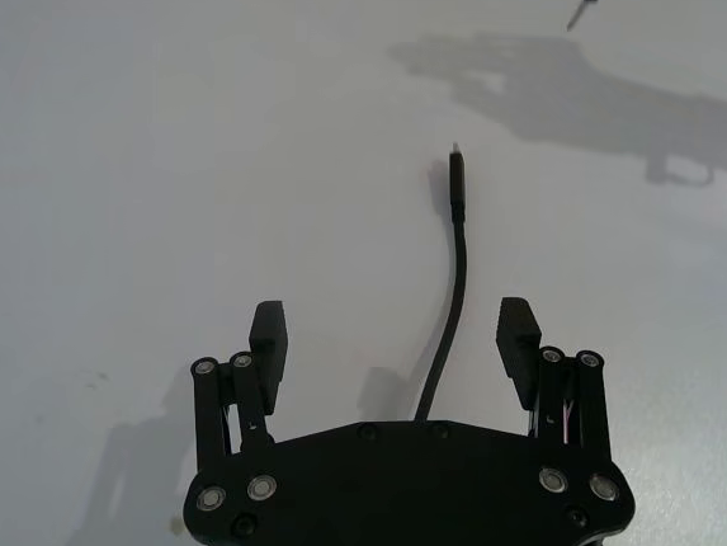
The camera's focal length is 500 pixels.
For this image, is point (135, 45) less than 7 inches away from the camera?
No.
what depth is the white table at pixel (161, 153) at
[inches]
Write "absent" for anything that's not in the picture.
10.9 inches.
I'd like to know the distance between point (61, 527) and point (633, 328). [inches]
10.0 inches.
